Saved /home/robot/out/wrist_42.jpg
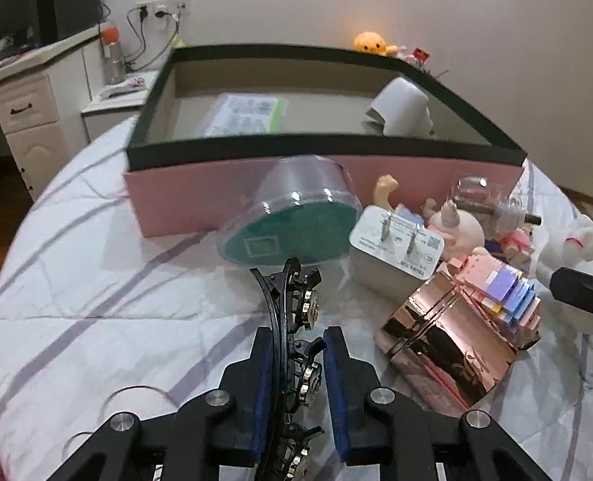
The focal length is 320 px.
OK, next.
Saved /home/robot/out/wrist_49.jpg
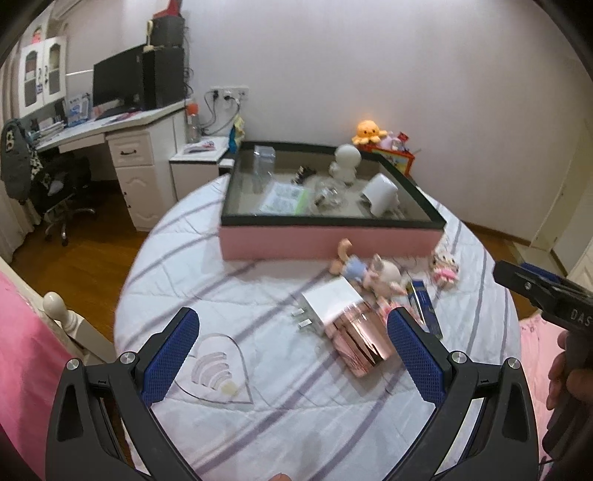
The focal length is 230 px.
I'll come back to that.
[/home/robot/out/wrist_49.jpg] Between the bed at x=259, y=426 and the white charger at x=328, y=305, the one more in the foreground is the bed.
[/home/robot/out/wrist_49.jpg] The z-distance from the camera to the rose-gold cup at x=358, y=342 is 16 cm.
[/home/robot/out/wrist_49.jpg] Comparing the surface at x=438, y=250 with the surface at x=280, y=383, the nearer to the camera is the surface at x=280, y=383.
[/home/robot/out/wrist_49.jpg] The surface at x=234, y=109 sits 122 cm from the camera.
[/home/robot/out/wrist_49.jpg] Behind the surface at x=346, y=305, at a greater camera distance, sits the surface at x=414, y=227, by 5 cm.
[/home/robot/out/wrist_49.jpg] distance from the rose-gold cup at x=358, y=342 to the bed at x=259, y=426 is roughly 10 cm
